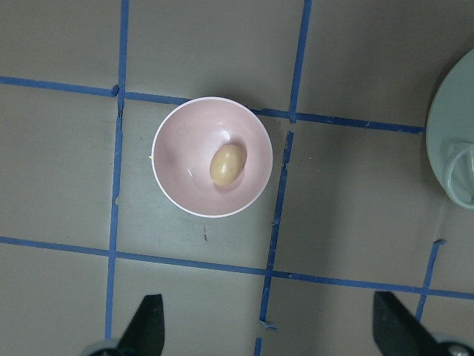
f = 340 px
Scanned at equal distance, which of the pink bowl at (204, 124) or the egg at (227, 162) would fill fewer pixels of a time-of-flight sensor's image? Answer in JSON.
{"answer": "the egg"}
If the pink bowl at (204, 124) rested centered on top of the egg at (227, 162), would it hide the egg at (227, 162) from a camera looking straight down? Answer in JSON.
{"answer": "yes"}
